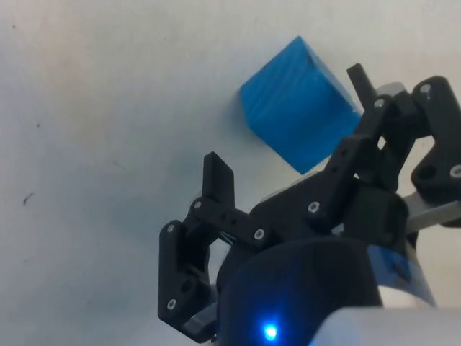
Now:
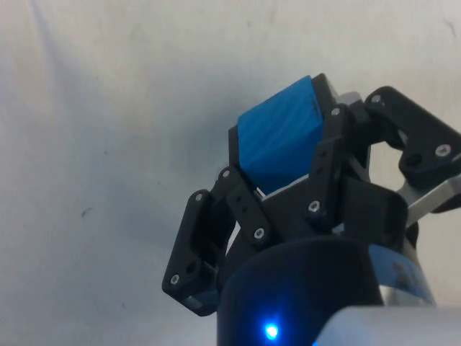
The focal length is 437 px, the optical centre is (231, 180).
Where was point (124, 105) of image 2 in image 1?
[53, 60]
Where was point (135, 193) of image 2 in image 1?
[85, 174]
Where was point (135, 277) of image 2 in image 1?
[100, 270]
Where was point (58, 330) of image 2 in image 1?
[19, 331]
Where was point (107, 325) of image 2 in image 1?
[75, 323]
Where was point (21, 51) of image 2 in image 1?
out of view
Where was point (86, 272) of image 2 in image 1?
[40, 268]
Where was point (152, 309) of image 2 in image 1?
[124, 304]
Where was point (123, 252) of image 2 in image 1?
[81, 244]
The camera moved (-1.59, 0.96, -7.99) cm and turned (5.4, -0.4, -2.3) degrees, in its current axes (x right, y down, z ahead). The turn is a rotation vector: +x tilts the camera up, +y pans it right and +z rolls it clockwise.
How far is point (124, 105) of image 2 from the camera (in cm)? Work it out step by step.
Same point in image 1: (53, 60)
Lens distortion: small
Without the rotation = (53, 60) rotated by (-5.4, 0.4, 2.3) degrees = (64, 97)
Disparity in x = 64 − 124 = -60 px
Pixels from centre = 64 − 231 = -167 px
Depth = (focal length × move right − pixels from centre × move ahead) ÷ disparity = (437 × (-1.59) − (-167) × (-7.99)) ÷ (-60) = (-694.83 − 1334.33) ÷ (-60) = -2029.16 ÷ (-60) = 33.8 cm
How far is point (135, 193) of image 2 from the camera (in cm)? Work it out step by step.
Same point in image 1: (85, 174)
Lens distortion: small
Without the rotation = (85, 174) rotated by (-5.4, 0.4, 2.3) degrees = (88, 209)
Disparity in x = 88 − 135 = -47 px
Pixels from centre = 88 − 231 = -143 px
Depth = (focal length × move right − pixels from centre × move ahead) ÷ disparity = (437 × (-1.59) − (-143) × (-7.99)) ÷ (-47) = (-694.83 − 1142.57) ÷ (-47) = -1837.4 ÷ (-47) = 39.1 cm
